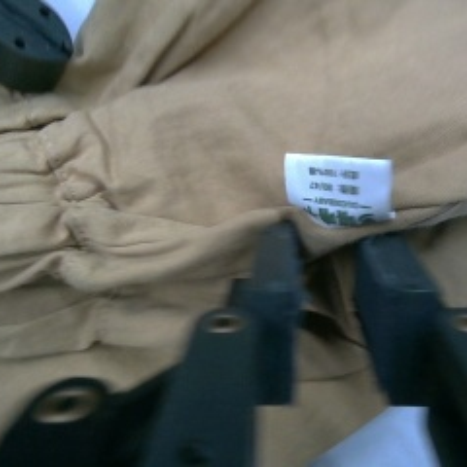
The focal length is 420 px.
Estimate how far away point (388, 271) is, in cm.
7.9
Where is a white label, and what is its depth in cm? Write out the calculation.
Pixel: (339, 191)
Edges: (287, 190), (390, 190)
Apparent size = 390 − 287 = 103 px
Actual size ≈ 2.3 cm
Depth = focal length × actual size / apparent size = 420 × 2.3 / 103 = 9.4 cm
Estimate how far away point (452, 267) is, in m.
0.108
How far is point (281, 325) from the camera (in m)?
0.073
